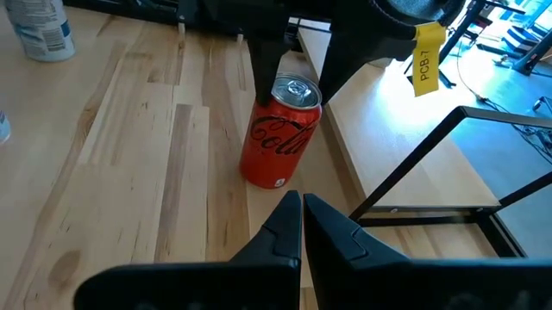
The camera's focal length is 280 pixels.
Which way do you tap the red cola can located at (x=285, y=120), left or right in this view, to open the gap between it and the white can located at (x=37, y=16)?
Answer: right
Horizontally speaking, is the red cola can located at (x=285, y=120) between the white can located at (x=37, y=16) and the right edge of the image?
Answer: yes
